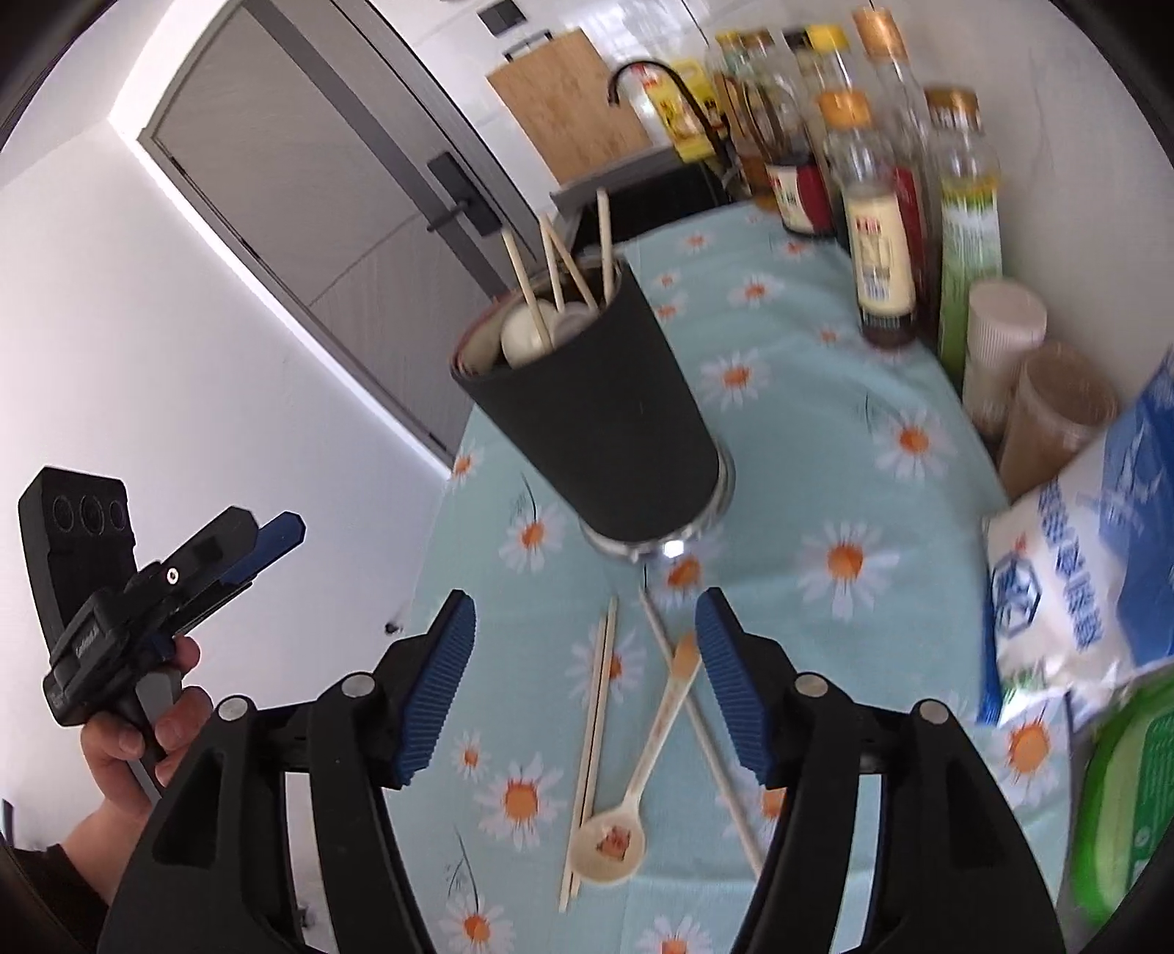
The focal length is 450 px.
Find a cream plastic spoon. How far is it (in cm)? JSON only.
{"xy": [609, 846], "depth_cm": 18.5}
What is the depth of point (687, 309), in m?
0.439
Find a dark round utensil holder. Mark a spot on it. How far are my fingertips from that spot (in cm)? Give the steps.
Where the fingertips would meet: pixel (585, 611), depth ≈ 12.9 cm
Dark round utensil holder: pixel (605, 419), depth ≈ 20.9 cm
Forward = object depth - fingertip depth = 20.9 - 12.9 = 8.0 cm
Right of the fingertips ≈ 1.0 cm
Down from the fingertips ≈ -6.8 cm
Straight-line distance = √(forward² + right² + down²) = √(8.0² + 1.0² + (-6.8)²) = 10.5 cm
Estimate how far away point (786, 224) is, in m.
0.426
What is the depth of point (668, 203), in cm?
88.3
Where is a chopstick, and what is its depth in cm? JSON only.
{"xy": [706, 746], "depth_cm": 20.0}
